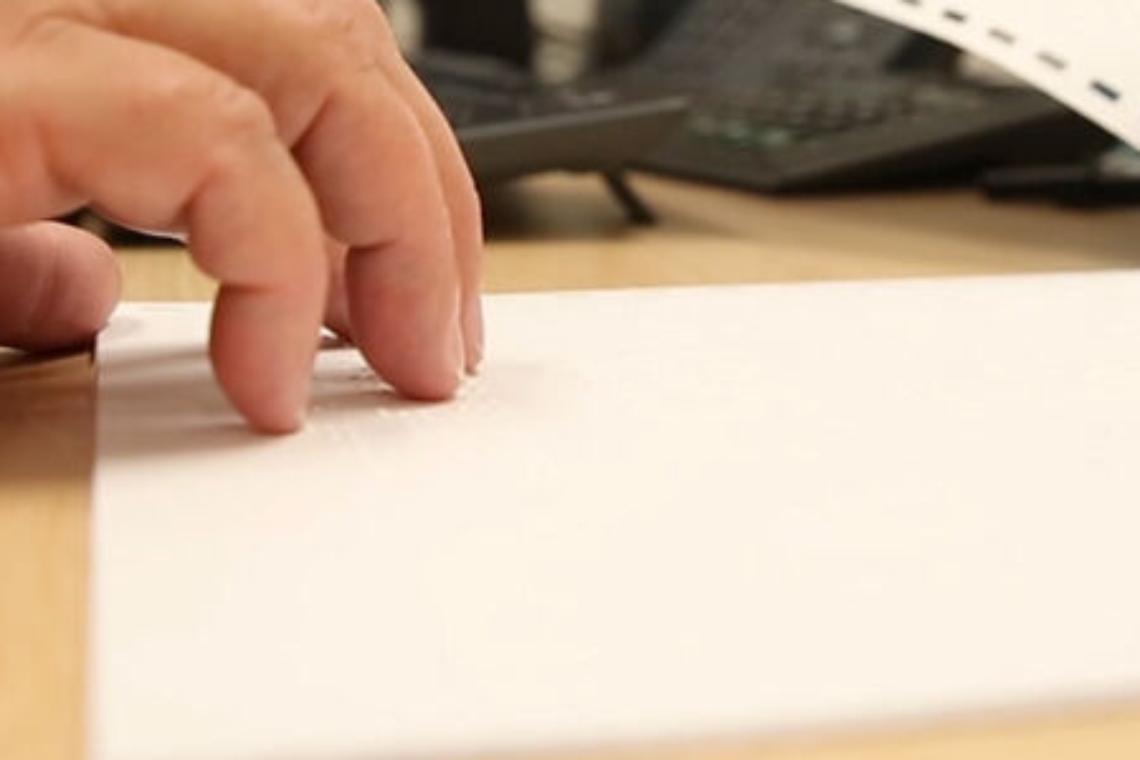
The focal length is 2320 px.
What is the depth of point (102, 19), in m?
0.321
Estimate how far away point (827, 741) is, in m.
0.240
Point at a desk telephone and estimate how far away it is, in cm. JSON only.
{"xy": [804, 84], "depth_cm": 65.6}
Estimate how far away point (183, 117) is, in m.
0.314
